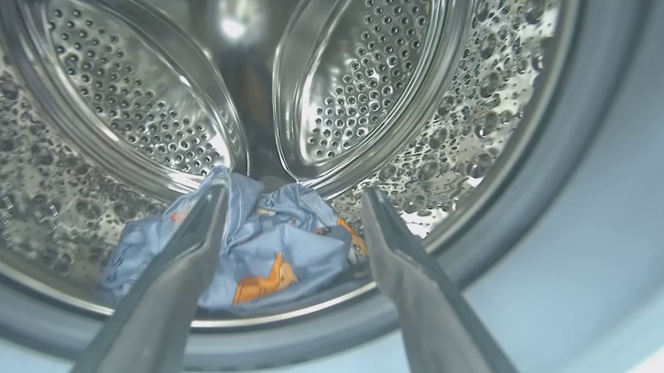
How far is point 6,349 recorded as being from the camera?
162 mm

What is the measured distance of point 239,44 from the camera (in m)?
0.38

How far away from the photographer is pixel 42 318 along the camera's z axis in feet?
0.61

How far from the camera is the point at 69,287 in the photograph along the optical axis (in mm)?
212

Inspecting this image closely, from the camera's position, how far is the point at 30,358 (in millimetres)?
168

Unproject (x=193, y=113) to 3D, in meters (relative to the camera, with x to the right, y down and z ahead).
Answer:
(-0.172, -0.089, 0.402)

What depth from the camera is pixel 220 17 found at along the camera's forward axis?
36.1cm

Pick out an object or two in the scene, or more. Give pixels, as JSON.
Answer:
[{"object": "grey seal", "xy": [561, 145]}]

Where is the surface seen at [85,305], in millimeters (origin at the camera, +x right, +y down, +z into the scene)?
(-157, 77, 207)

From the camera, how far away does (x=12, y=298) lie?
18.0 centimetres

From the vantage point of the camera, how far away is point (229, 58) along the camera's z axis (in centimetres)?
38.5
